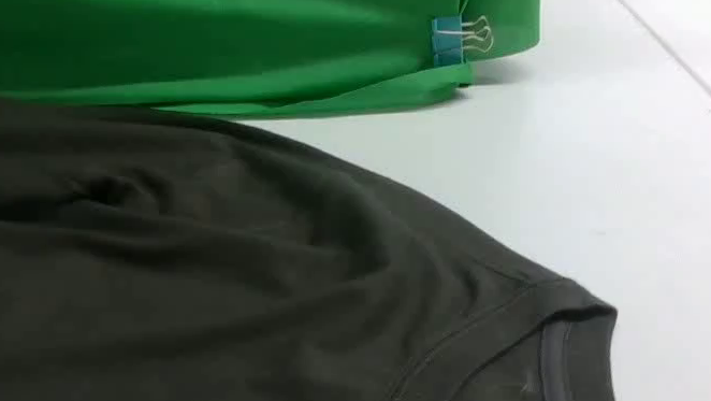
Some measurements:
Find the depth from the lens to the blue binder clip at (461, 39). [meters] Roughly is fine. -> Roughly 0.70 meters.
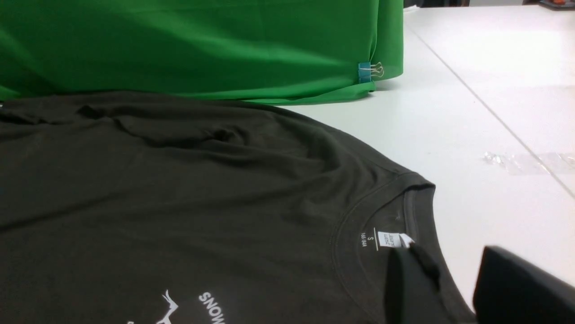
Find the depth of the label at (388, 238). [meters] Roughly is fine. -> Roughly 0.38 meters.
